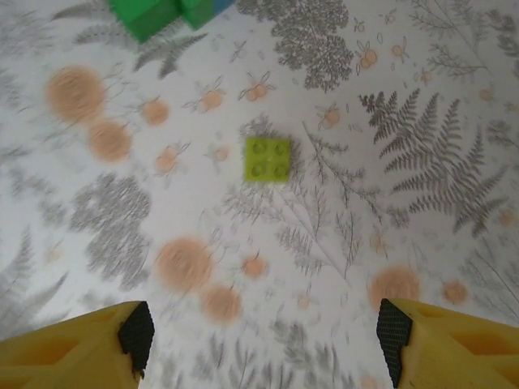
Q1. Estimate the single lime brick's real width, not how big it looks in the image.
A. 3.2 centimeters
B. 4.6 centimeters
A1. A. 3.2 centimeters

